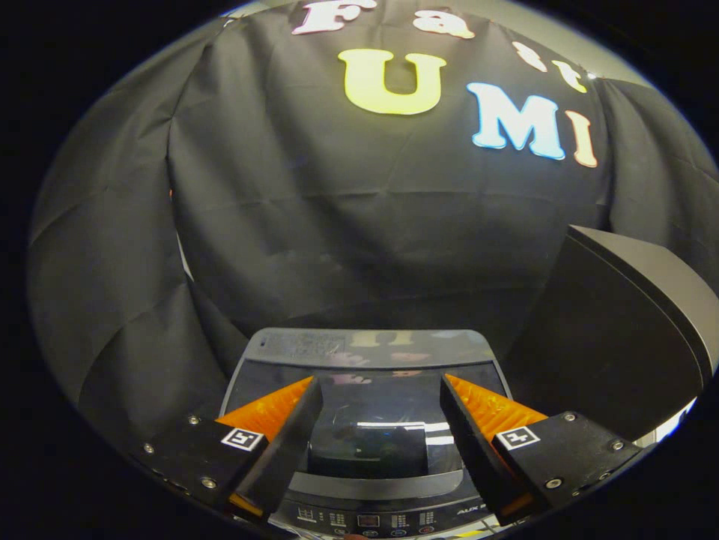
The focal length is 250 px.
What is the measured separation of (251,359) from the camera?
0.313 m

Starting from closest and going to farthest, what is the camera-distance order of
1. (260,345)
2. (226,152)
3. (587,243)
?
(587,243) < (260,345) < (226,152)

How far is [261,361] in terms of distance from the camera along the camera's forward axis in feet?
1.020

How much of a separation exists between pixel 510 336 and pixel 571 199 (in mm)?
744

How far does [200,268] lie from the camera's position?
60.2 cm

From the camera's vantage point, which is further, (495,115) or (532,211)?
(532,211)

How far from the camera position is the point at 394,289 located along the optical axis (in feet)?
2.550

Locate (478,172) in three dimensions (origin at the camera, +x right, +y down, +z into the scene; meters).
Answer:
(0.353, -0.348, 0.635)

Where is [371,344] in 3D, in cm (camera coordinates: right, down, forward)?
(1.6, 12.1, 33.2)

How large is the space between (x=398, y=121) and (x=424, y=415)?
755 millimetres

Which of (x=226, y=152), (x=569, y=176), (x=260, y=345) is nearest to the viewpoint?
(x=260, y=345)

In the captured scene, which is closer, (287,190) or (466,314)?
(287,190)

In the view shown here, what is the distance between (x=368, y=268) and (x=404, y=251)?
12.1cm

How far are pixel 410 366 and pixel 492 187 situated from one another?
2.198 ft

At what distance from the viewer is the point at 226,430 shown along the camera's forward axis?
0.065 metres

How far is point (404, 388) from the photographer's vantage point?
272mm

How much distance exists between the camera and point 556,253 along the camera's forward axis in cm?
73.7

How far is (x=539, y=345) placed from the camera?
10.69 inches

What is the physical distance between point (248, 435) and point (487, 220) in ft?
2.683

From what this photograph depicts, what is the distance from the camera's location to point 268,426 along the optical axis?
8.3cm

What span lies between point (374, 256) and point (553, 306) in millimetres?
528

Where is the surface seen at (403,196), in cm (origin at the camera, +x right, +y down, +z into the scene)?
(11.9, -23.7, 65.7)

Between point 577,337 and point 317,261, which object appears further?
point 317,261
